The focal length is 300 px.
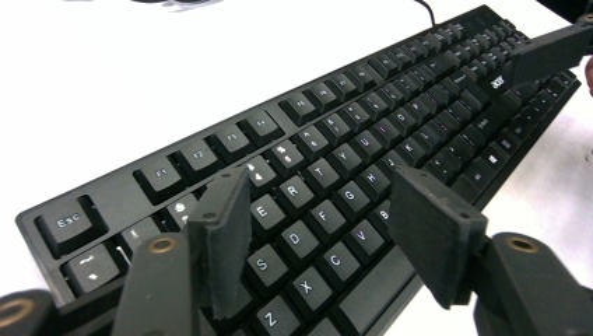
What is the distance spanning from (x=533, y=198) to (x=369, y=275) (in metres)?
0.165

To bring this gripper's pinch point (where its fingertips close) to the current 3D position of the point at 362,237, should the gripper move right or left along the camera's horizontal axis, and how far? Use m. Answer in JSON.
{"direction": "right", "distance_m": 0.022}

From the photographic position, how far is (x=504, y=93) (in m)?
0.251

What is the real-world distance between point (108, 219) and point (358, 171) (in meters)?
0.122

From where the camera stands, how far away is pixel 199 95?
0.625 ft

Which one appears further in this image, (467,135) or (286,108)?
(467,135)

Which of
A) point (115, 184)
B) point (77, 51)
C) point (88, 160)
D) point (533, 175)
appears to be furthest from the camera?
point (533, 175)

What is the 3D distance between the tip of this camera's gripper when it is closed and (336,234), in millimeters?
42

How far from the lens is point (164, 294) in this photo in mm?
52

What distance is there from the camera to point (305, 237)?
0.138 metres

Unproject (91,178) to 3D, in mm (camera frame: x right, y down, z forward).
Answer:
(-100, 5, 147)

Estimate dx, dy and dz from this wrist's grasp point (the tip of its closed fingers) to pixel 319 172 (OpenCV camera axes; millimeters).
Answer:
(2, -5, 43)

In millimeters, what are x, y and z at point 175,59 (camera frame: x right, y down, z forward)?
(-80, -72, 200)

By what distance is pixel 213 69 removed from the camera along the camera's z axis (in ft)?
0.672

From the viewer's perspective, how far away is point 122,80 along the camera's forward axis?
0.181 m

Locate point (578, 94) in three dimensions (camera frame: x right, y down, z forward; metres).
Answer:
(0.297, -0.078, 0.318)

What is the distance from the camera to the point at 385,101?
0.665 ft

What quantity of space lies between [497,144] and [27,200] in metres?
0.273

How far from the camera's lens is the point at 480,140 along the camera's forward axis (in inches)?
8.13

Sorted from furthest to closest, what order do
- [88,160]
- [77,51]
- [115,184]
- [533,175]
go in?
1. [533,175]
2. [77,51]
3. [88,160]
4. [115,184]

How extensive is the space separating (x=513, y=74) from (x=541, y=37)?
0.024 metres

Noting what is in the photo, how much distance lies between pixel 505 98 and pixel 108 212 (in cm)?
28.7

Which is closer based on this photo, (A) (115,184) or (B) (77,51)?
(A) (115,184)

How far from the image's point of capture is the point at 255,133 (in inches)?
6.25

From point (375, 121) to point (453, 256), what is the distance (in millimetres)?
131

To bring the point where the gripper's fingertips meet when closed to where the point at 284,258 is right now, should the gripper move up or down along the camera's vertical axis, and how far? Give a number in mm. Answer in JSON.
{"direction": "down", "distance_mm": 32}

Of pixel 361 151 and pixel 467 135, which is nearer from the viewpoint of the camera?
pixel 361 151
